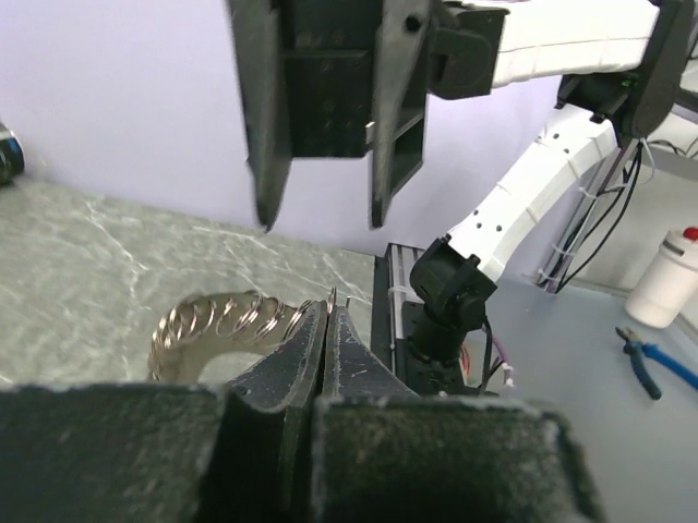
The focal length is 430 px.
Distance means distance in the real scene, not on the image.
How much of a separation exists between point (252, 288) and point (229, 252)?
0.098 meters

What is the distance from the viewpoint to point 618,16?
0.347 metres

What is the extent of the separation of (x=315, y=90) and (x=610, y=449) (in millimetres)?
506

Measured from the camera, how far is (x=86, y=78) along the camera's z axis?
687 mm

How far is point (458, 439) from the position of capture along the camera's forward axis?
0.104 feet

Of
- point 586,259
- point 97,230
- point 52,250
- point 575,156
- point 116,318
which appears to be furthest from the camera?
point 586,259

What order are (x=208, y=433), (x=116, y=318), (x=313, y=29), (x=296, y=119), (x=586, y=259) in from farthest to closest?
(x=586, y=259), (x=116, y=318), (x=296, y=119), (x=313, y=29), (x=208, y=433)

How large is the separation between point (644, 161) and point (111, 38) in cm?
85.2

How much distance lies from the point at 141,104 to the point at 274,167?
2.195ft

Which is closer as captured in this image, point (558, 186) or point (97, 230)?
point (558, 186)

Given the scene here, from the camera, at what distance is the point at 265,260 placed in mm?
667

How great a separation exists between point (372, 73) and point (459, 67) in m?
0.118

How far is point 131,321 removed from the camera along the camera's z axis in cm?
49.4

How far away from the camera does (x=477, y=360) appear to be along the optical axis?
56.3 cm

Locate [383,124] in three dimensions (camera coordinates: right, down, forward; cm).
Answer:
(1.3, -5.0, 15.4)

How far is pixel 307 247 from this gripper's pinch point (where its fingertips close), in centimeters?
58.5

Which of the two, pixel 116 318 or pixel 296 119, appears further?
pixel 116 318

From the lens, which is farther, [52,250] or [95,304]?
[52,250]

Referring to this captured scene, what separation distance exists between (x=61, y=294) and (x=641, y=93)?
25.73 inches

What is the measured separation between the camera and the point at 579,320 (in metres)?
0.706

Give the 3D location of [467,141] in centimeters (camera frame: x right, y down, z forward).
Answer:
(19.7, -20.3, 70.1)

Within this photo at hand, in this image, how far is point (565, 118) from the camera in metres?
0.436

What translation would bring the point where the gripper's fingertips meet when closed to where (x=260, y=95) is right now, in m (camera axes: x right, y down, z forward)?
(-0.027, -0.080, 0.008)

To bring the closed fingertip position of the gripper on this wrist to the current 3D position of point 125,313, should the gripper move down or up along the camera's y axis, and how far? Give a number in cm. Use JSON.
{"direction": "down", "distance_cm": 4.0}

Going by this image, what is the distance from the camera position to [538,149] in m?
0.447

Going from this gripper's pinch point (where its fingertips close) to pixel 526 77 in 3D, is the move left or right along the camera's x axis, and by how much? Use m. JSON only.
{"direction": "right", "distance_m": 0.148}

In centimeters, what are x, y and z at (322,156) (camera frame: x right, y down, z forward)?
(-1.3, -5.5, 21.6)
